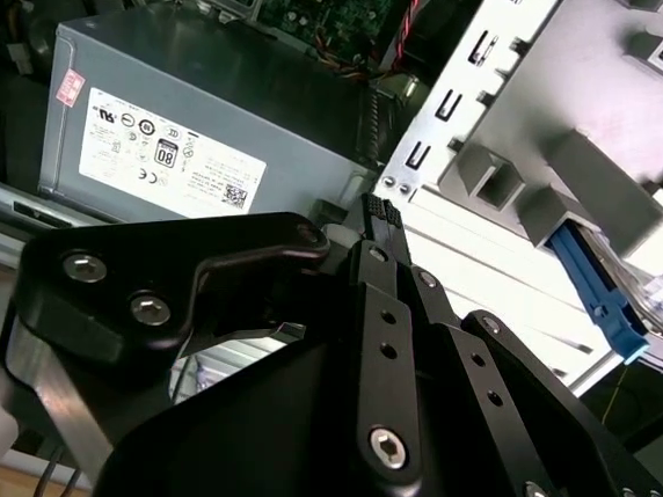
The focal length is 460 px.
[request] Camera-to-disk at column 609, row 301 range (cm)?
[reply] 26.5 centimeters
[request] Camera-to-point at column 627, row 16 range (cm)?
[reply] 29.1 centimeters
[request] Camera-to-grey holder block at column 580, row 163 range (cm)?
[reply] 30.8 centimeters
[request] Camera-to-point at column 522, row 271 range (cm)?
[reply] 40.9 centimeters
[request] Camera-to-point at column 640, row 345 range (cm)?
[reply] 23.3 centimeters
[request] Camera-to-point at column 311, row 147 range (cm)?
[reply] 19.8 centimeters
[request] In this picture, how far from the camera is the point at column 167, row 388 (cm)?
[reply] 7.5 centimeters
[request] How far off is the point at column 532, row 356 from whoever took this picture (cm)?
[reply] 11.2 centimeters
